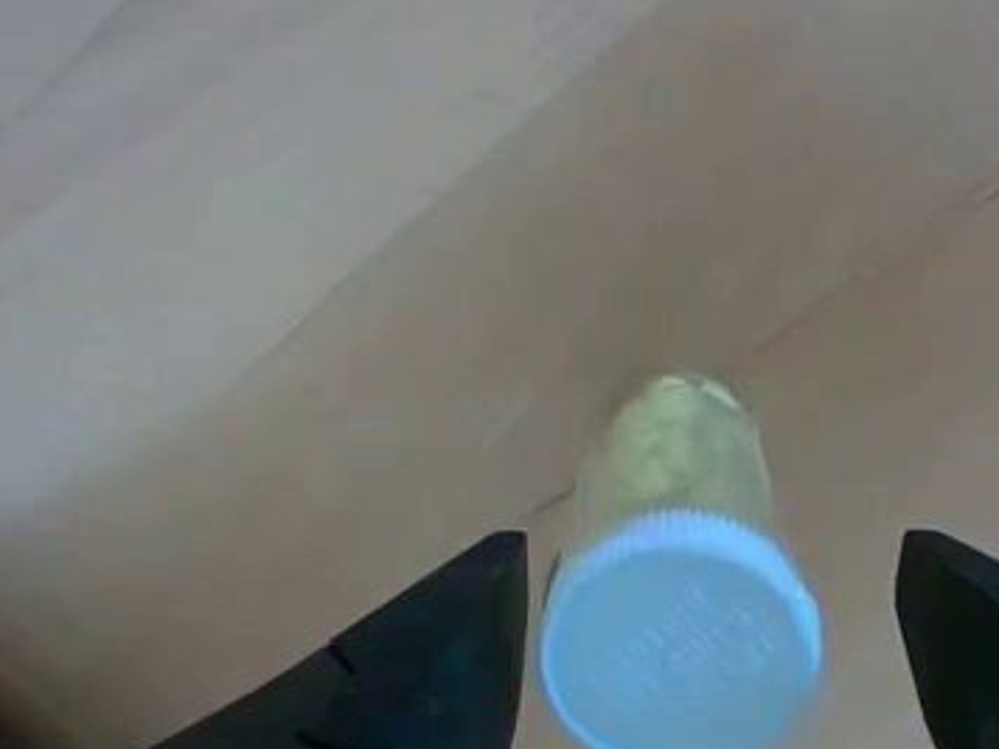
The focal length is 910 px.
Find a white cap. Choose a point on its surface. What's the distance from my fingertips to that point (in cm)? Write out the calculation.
Where the fingertips would meet: pixel (709, 579), depth ~ 11.0 cm
White cap: pixel (683, 626), depth ~ 8.6 cm
Ahead = object depth - fingertip depth = 8.6 - 11.0 = -2.4 cm
Right of the fingertips ~ -0.5 cm
Down from the fingertips ~ 0.0 cm
Distance = sqrt(ahead**2 + right**2 + down**2) = sqrt((-2.4)**2 + (-0.5)**2 + 0.0**2) = 2.5 cm
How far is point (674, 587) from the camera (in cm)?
8.4
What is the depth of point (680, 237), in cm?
13.5
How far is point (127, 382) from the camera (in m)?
0.149
